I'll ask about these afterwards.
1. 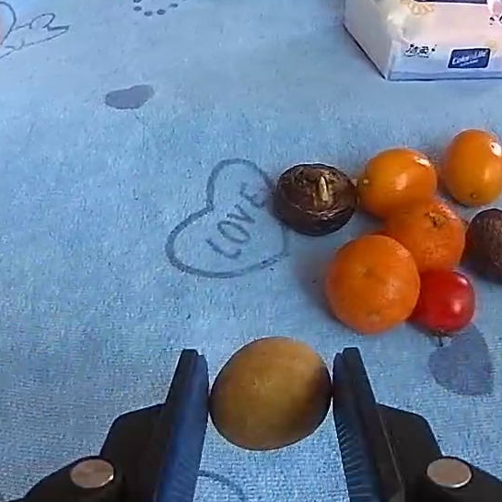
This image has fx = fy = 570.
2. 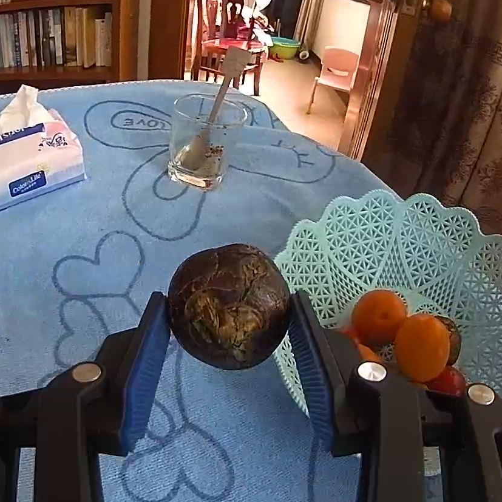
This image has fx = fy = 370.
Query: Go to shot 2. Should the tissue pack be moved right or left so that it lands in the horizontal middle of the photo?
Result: right
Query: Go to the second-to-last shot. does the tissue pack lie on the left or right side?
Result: right
